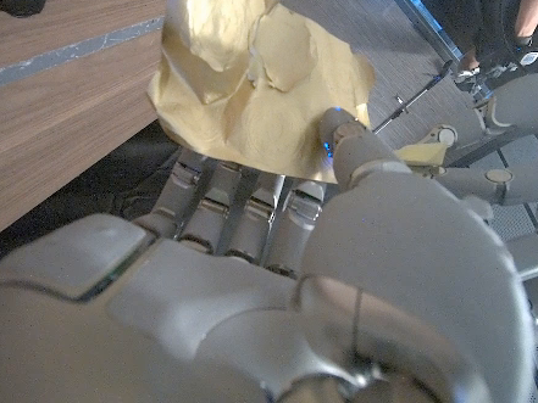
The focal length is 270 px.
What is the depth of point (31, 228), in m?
0.434
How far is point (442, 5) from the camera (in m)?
1.638
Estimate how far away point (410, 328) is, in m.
0.048
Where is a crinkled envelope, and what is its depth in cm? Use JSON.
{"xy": [258, 70], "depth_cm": 12.9}
